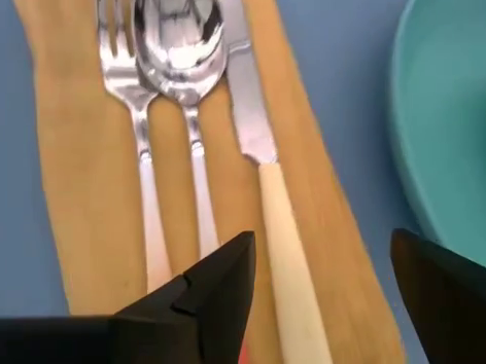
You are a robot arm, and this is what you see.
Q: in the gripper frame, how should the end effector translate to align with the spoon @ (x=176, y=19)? left by 0.066 m, then up by 0.075 m
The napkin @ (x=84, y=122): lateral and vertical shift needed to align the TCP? left by 0.098 m, then up by 0.031 m
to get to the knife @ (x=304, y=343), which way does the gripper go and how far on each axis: left by 0.004 m, then down by 0.055 m, then forward by 0.010 m
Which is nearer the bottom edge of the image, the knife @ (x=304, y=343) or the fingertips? the knife @ (x=304, y=343)
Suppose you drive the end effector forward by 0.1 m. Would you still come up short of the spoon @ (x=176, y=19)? no
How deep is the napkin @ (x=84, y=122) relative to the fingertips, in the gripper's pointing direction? 0.045 m
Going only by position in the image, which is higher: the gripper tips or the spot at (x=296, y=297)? the gripper tips
